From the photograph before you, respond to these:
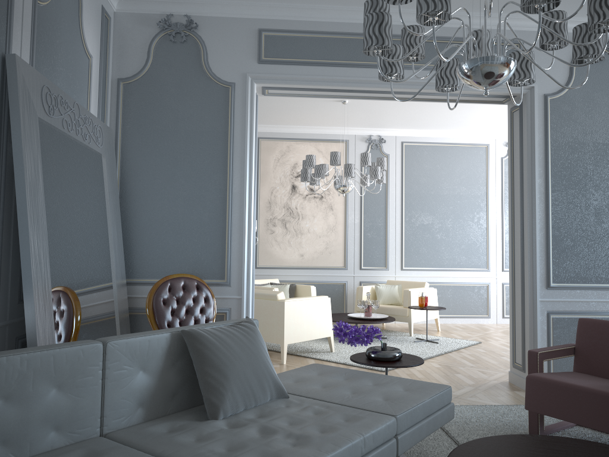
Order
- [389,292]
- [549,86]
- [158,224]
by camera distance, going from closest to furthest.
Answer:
[158,224] < [549,86] < [389,292]

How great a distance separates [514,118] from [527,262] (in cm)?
113

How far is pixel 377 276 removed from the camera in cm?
742

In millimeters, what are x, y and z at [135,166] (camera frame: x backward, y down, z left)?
(-3682, -370, 1182)

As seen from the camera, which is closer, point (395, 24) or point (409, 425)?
point (409, 425)

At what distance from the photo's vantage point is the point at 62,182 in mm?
2625

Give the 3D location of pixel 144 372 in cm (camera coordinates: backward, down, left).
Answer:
(-192, 56, 58)

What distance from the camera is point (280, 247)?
7.35 metres

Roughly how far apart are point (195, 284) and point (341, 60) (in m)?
1.89

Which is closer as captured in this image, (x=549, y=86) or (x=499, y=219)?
(x=549, y=86)

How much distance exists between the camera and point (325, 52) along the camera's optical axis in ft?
12.6

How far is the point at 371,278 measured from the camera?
24.3ft

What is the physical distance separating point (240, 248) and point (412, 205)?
4.33 metres

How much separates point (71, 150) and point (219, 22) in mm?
1576

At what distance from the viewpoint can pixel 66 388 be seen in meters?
1.68

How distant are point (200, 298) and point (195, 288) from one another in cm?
8

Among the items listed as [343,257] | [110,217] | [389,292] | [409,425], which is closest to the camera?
[409,425]

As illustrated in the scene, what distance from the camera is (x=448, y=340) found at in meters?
5.94

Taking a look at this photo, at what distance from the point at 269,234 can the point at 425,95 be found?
3841 mm

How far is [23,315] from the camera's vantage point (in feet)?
7.94

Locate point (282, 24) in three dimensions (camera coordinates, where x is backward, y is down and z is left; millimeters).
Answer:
(-3816, -1407, 157)

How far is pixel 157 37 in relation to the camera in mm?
3735
